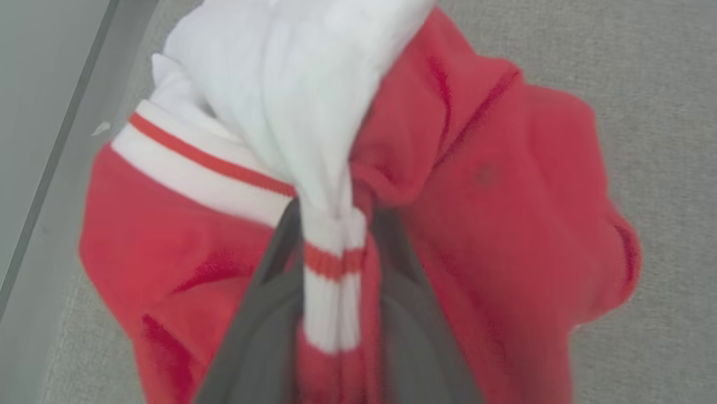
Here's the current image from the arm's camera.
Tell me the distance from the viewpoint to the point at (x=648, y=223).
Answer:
Roughly 231 mm
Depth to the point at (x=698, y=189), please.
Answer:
Roughly 234 mm
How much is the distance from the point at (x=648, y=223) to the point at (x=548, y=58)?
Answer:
Roughly 100 mm
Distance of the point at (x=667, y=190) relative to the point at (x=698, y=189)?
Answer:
Roughly 16 mm
